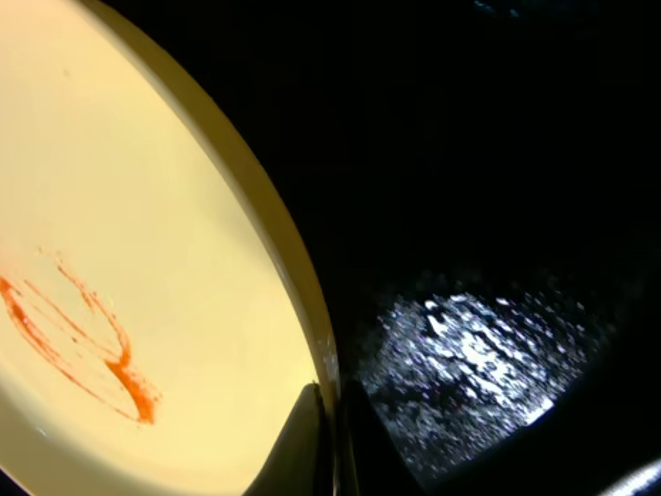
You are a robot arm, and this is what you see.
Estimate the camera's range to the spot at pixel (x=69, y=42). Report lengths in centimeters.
10.2cm
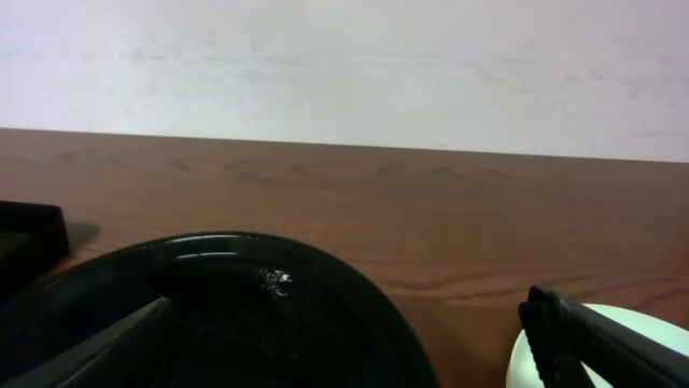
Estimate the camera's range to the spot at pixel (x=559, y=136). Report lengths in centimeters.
57.7cm
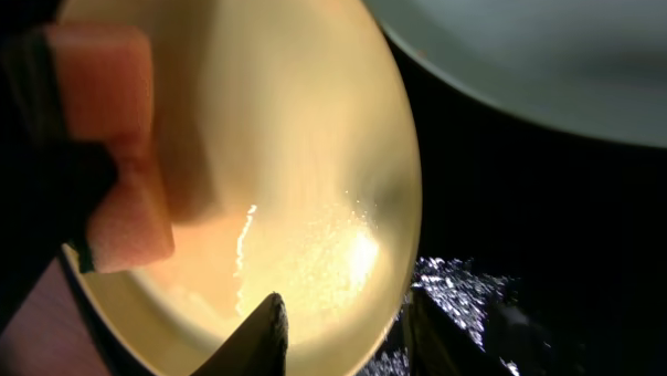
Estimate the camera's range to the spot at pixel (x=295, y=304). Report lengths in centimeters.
14.2cm
